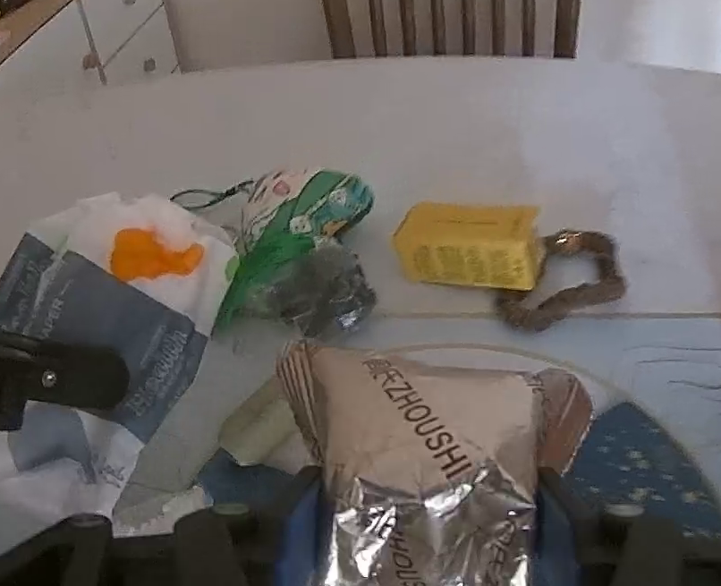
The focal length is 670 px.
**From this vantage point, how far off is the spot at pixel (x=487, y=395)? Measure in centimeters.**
It's roughly 14.4 centimeters from the lens.

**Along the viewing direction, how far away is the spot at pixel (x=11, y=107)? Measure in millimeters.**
631 millimeters, roughly.

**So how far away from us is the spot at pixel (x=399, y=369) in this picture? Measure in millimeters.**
It's roughly 154 millimeters from the lens.

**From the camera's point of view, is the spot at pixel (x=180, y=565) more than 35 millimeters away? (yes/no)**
yes

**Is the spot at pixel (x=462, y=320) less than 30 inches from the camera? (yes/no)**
yes

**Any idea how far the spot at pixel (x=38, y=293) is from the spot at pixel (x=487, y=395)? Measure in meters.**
That's roughly 0.146 meters.

